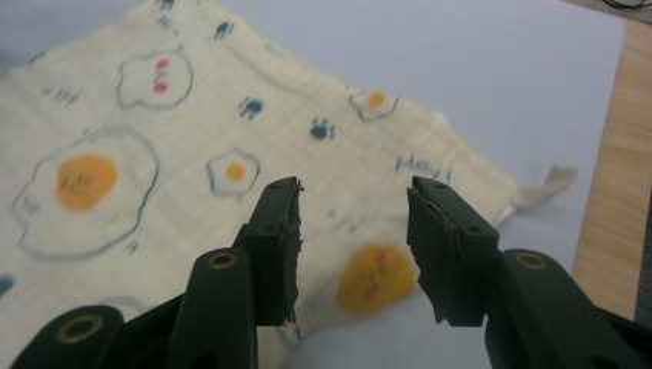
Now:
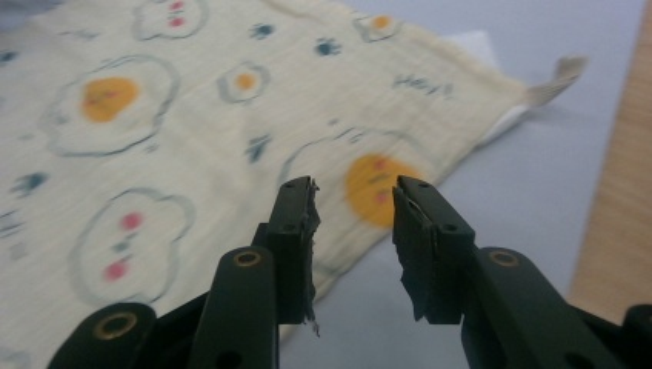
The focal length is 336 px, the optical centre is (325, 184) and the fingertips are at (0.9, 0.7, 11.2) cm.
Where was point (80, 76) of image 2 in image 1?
[57, 150]
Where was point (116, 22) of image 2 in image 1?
[98, 81]
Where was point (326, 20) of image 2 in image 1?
[320, 97]
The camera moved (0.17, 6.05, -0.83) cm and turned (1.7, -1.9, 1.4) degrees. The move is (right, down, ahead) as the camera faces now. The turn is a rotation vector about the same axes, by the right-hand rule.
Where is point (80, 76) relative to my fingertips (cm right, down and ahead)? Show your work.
Same point in image 1: (57, 150)
Lens distortion: small
Corrected for the turn = (57, 150) rotated by (-1.7, 1.9, -1.4) degrees = (75, 167)
Shift in y = 167 - 76 = 91 px
Pixels from centre = 167 - 184 = -17 px
Depth = (focal length × move down - pixels from centre × move ahead) / shift = (336 × 6.05 - (-17) × (-0.83)) / 91 = (2032.8 - 14.11) / 91 = 2018.69 / 91 = 22.2 cm
Right of the camera ≈ -16.4 cm
Down from the camera ≈ -7.2 cm
From the fingertips = (right, down, depth) - fingertips = (-16.4, -7.2, 22.2) - (0.9, 0.7, 11.2) = (-17.3, -7.9, 11.0) cm
If I closed now, would that point be between the fingertips? no
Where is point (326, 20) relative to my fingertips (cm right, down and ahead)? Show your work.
Same point in image 1: (320, 97)
Lens distortion: small
Corrected for the turn = (320, 97) rotated by (-1.7, 1.9, -1.4) degrees = (329, 108)
Shift in y = 108 - 20 = 88 px
Pixels from centre = 108 - 184 = -76 px
Depth = (focal length × move down - pixels from centre × move ahead) / shift = (336 × 6.05 - (-76) × (-0.83)) / 88 = (2032.8 - 63.08) / 88 = 1969.72 / 88 = 22.4 cm
Right of the camera = (x - centre x) × depth / focal length = (326 - 325) × 22.4 / 336 = 0.1 cm
Down from the camera = (y - centre y) × depth / focal length = (20 - 184) × 22.4 / 336 = -10.9 cm
From the fingertips = (right, down, depth) - fingertips = (0.1, -10.9, 22.4) - (0.9, 0.7, 11.2) = (-0.8, -11.6, 11.2) cm
If I closed now, would that point be between the fingertips? no
